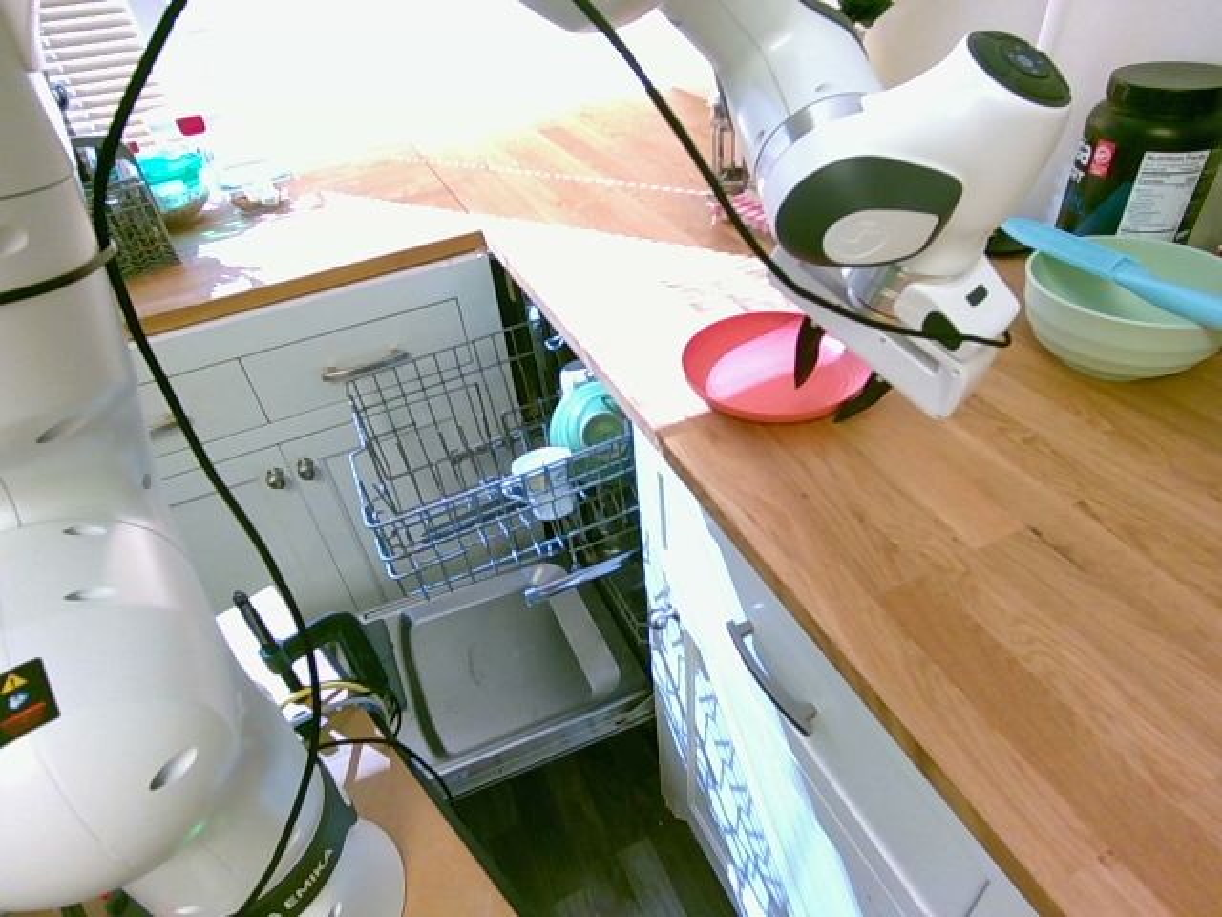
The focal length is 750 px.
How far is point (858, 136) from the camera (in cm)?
42.5
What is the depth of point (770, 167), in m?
0.461
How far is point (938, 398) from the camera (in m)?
0.589
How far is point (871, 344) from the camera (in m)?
0.613
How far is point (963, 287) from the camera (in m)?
0.529
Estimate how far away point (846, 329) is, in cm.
62.5
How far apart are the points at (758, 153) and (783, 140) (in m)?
0.027
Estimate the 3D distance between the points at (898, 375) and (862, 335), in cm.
4.4
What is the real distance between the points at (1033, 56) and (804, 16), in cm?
13.6
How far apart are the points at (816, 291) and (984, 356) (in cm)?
14.4
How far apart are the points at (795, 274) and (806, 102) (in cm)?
20.0
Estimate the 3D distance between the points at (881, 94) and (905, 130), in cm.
2.8
